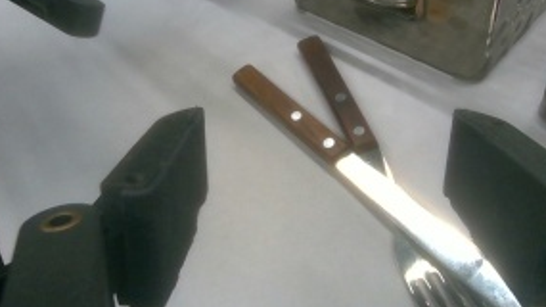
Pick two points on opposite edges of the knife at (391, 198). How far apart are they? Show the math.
Physical size ≈ 1.6 cm
Edge pixels: (378, 213), (401, 188)
Size in the image = √((401 − 378)² + (213 − 188)²) = 34 px
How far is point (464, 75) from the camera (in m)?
0.233
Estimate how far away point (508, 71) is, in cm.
23.6
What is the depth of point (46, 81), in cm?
32.4
